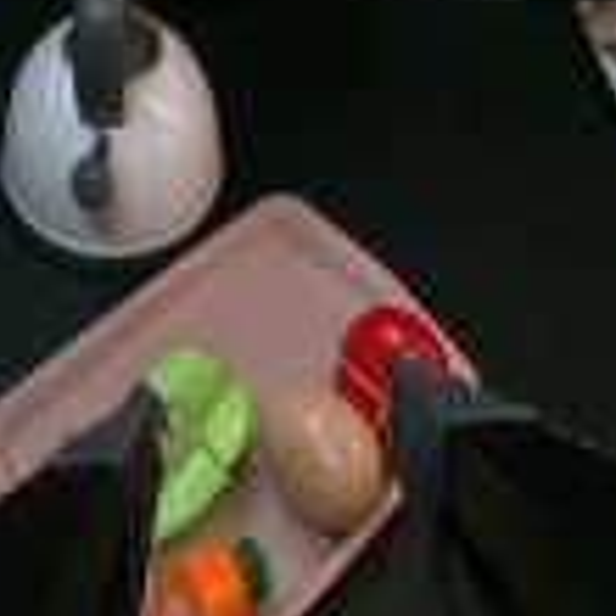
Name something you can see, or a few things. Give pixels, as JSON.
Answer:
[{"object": "pink-red tray", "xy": [103, 406]}, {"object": "kettle", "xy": [109, 120]}, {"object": "red fruit", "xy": [389, 355]}]

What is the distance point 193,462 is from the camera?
1.236 ft

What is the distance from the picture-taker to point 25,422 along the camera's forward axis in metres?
0.40

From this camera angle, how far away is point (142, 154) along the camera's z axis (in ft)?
1.47

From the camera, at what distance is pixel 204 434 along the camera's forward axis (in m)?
0.38

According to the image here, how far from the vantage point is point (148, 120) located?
0.45 metres
